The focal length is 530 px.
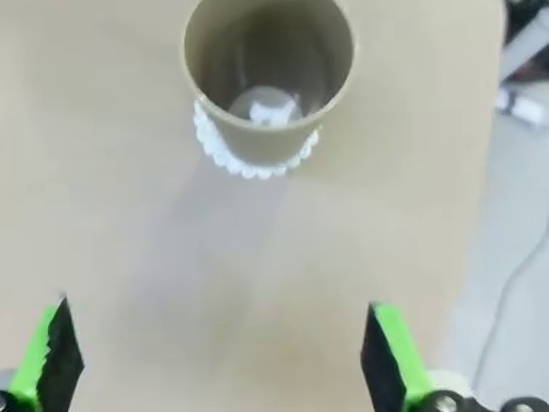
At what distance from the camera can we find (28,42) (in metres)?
0.399

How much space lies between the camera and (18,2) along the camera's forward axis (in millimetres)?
403

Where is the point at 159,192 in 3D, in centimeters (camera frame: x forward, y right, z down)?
(38.9, -8.6, -1.0)

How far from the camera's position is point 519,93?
1.257m

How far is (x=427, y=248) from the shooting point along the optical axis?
39.1 cm

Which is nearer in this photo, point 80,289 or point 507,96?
point 80,289

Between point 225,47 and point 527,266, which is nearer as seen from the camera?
point 225,47

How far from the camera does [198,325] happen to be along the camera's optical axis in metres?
0.381

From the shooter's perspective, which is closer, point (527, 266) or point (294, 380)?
point (294, 380)

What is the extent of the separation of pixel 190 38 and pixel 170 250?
181 millimetres

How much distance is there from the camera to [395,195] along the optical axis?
0.394 metres

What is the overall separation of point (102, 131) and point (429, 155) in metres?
0.256

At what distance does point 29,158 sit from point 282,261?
0.215m

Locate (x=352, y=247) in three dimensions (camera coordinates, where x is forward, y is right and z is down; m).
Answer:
(0.390, 0.058, 0.031)

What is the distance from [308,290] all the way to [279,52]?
17.1cm

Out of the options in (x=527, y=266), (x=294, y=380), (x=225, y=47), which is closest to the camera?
(x=225, y=47)

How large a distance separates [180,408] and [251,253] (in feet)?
0.427

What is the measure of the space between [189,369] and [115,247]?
107 mm

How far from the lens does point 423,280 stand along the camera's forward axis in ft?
1.274

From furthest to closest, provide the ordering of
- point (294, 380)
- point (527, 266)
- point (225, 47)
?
point (527, 266), point (294, 380), point (225, 47)

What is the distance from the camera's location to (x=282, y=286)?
38.5cm

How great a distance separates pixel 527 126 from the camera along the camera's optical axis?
4.123ft

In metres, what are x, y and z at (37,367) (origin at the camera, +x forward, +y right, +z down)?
(0.102, -0.050, 0.036)
